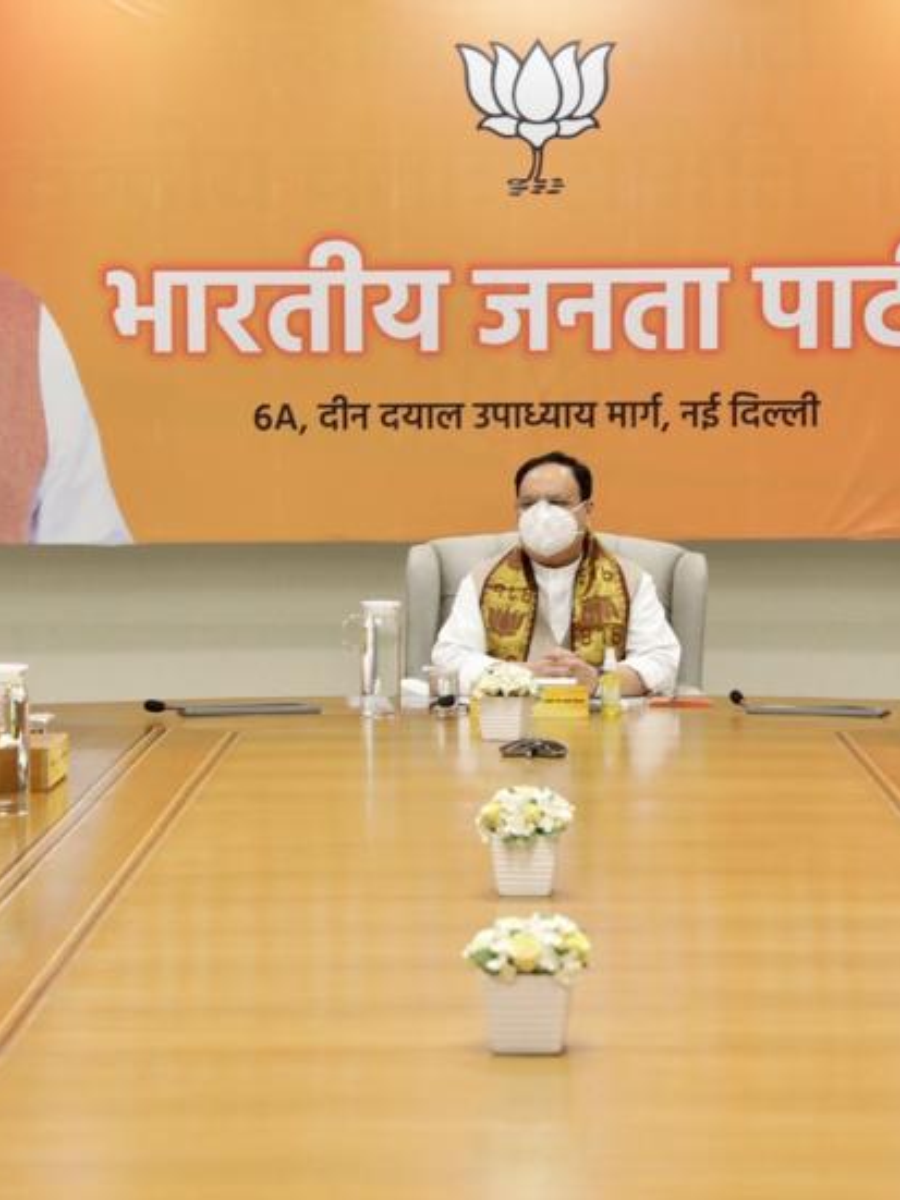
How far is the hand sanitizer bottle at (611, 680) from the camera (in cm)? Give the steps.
Opposite edges: (607, 646), (614, 714)
Real size across the view: about 14.7 cm
Apparent size = sqrt((614 - 607)^2 + (714 - 646)^2) = 68 px
Focal length: about 2320 px
Depth = focal length * real size / apparent size = 2320 * 14.7 / 68 = 501.5 cm
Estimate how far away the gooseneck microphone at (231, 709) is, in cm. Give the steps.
Opposite edges: (142, 709), (322, 709)
Real size across the view: about 38.9 cm
Apparent size = 322 - 142 = 180 px
Depth = focal length * real size / apparent size = 2320 * 38.9 / 180 = 501.4 cm
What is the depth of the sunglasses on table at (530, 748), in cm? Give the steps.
Opposite edges: (501, 747), (568, 748)
Real size across the view: about 12.3 cm
Apparent size = sqrt((568 - 501)^2 + (748 - 747)^2) = 67 px
Depth = focal length * real size / apparent size = 2320 * 12.3 / 67 = 425.9 cm
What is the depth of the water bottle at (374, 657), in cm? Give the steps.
Opposite edges: (374, 599), (374, 716)
Real size across the view: about 25.2 cm
Apparent size = 716 - 599 = 117 px
Depth = focal length * real size / apparent size = 2320 * 25.2 / 117 = 499.7 cm
